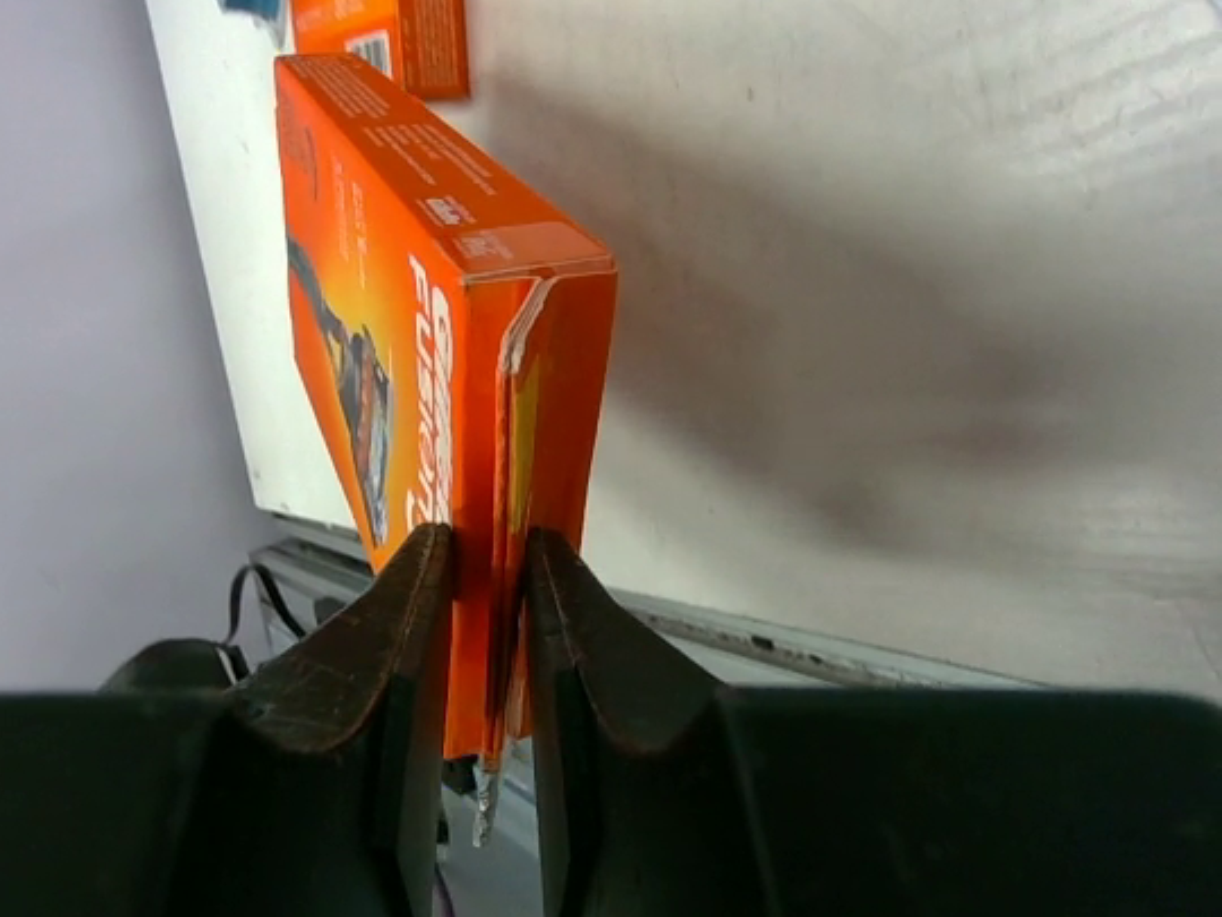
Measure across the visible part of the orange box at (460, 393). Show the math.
Actual size ~ 12.4 cm
Endpoints: (441, 123), (487, 758)
Size in the image = sqrt((487 - 441)**2 + (758 - 123)**2) = 637 px
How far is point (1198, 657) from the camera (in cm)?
13.5
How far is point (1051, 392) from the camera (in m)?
0.15
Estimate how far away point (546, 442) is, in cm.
13.4
